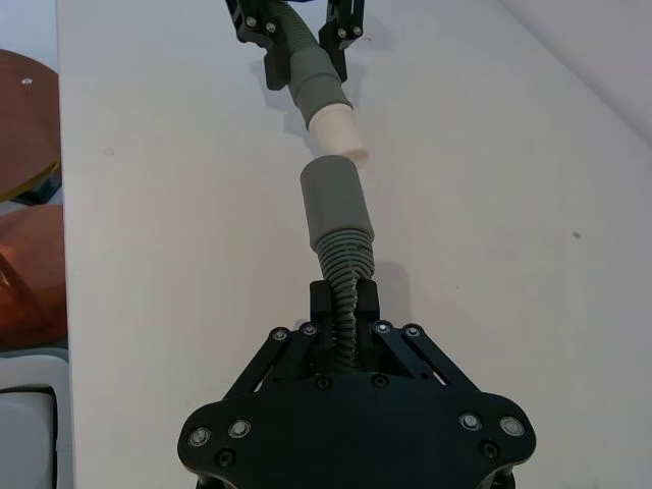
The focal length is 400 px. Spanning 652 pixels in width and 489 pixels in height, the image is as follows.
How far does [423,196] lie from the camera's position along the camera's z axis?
0.295 meters

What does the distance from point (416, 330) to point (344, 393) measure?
0.048 metres

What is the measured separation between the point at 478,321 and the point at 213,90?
0.834ft

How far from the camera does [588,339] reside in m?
0.243

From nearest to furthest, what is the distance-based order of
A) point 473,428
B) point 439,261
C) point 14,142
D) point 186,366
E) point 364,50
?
1. point 473,428
2. point 186,366
3. point 439,261
4. point 364,50
5. point 14,142

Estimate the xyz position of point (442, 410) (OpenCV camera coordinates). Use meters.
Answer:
(0.031, 0.045, 0.108)

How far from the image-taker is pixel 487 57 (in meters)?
0.406

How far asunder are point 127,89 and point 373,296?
0.842 ft

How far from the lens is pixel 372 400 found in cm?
11.1

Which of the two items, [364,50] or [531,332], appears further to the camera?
[364,50]

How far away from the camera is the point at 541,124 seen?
36.4 cm

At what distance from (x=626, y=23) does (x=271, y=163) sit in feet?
1.280

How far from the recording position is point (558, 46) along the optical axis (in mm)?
453

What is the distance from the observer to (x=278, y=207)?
25.5cm

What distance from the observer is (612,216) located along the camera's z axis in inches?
12.69

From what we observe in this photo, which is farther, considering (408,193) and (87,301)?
(408,193)

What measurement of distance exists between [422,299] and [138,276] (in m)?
0.161

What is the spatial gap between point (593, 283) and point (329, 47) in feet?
0.767

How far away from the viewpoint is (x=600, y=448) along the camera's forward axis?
0.201m

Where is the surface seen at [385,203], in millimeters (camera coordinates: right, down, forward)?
(41, -29, 283)

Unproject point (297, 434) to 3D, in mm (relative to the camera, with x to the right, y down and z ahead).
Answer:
(-8, 48, 102)

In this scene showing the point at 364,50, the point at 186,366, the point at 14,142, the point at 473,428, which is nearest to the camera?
the point at 473,428

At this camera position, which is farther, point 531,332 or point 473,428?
point 531,332
